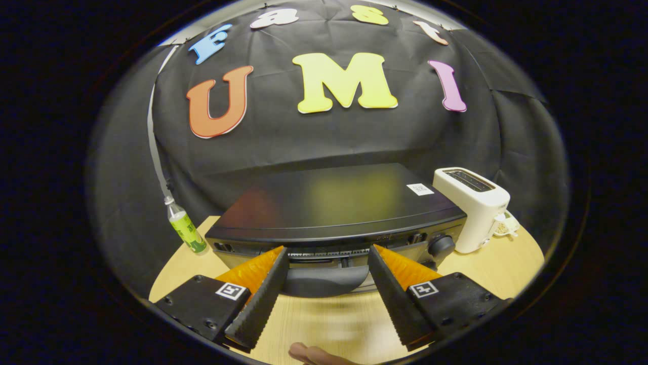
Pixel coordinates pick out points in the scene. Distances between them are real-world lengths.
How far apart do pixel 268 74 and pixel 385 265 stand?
2.175 feet

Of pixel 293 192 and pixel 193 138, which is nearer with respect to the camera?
pixel 293 192

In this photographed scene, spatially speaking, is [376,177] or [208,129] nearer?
[376,177]

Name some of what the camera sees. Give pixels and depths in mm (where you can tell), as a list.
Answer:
- small green bottle (186,230)
- round knob (442,245): 149 mm
- round wooden table (324,324)
- white pop-up toaster (473,207)
- black toaster oven (334,203): 206 mm

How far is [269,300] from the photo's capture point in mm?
78

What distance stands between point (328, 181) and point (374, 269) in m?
0.186

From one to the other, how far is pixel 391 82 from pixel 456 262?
0.654 metres

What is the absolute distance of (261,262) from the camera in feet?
0.366

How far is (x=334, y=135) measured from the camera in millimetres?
498

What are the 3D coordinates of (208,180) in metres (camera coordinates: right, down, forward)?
(-0.465, -0.039, 0.524)

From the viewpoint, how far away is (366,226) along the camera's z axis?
0.513 ft

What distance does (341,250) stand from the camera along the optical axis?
0.484 feet

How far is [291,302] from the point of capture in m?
0.228

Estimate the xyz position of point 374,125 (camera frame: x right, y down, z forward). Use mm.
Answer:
(152, -238, 489)

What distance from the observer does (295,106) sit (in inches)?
18.31

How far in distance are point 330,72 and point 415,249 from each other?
61.2 centimetres

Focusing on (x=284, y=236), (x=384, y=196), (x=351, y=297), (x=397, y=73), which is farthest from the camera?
(x=397, y=73)

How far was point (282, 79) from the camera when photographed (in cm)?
43.2
